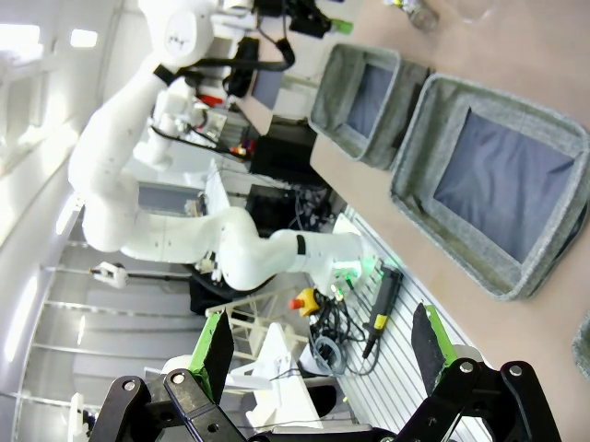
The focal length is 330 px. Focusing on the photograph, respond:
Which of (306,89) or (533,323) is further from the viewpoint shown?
(306,89)

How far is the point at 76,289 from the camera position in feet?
11.729

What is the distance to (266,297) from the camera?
3.057m

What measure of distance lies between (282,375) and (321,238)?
1.650 ft

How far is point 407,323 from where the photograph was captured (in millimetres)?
749

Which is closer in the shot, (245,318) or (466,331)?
(466,331)

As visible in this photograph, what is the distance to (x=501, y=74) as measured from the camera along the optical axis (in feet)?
1.333

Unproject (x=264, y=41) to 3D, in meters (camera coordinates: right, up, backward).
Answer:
(-0.199, 1.312, -2.093)

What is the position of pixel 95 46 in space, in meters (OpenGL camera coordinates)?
(-2.754, 2.577, -3.654)

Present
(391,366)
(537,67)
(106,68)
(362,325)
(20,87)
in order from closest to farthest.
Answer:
1. (537,67)
2. (391,366)
3. (362,325)
4. (20,87)
5. (106,68)

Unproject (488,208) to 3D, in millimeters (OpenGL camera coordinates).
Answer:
(279, 32, -429)

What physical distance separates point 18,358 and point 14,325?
0.314m

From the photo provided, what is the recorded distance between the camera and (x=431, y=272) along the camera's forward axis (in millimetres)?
527

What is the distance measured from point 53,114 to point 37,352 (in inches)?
100.90

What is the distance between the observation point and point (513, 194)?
390 mm

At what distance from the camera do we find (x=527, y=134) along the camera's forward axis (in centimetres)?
36.3

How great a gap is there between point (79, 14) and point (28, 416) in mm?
4302

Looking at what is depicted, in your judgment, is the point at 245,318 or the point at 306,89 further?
the point at 245,318

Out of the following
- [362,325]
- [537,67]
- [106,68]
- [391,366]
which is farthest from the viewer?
[106,68]

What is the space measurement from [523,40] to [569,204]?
28.1 centimetres

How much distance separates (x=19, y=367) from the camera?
217.8cm

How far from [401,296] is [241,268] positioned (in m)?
0.387

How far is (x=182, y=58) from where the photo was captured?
1.515 feet
